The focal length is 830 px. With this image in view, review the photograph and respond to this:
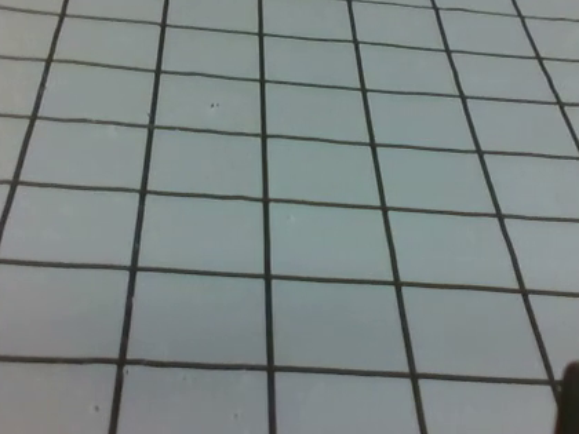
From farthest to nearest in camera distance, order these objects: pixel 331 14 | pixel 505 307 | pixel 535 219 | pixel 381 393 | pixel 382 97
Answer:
1. pixel 331 14
2. pixel 382 97
3. pixel 535 219
4. pixel 505 307
5. pixel 381 393

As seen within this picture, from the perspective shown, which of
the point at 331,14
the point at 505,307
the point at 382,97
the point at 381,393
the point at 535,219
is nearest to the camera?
the point at 381,393

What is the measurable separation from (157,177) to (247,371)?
0.098 m

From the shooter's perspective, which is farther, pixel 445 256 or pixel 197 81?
pixel 197 81

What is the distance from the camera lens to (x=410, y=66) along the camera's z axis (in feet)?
1.377

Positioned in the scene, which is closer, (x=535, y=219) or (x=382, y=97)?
(x=535, y=219)

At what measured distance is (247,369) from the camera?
11.16 inches

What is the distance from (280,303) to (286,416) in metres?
0.046

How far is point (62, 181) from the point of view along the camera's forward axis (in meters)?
0.331

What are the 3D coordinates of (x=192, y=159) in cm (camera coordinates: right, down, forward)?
(-4.1, -2.4, 35.2)

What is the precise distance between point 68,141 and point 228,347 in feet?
0.394

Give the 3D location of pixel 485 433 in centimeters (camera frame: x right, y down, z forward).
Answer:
(6.5, 7.2, 28.0)

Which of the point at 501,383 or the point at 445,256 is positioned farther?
the point at 445,256

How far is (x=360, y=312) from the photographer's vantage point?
308 millimetres

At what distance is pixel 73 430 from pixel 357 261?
0.123m

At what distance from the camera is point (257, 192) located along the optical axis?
0.343m

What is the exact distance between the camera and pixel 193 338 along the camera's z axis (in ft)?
0.949

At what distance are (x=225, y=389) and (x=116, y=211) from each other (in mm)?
89

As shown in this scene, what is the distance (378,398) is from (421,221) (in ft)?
0.293

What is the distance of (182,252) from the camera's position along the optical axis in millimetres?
315

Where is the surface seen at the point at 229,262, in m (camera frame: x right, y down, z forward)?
(-0.023, 0.017, 0.315)

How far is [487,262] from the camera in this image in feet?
1.097

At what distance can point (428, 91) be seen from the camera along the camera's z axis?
40.8 cm
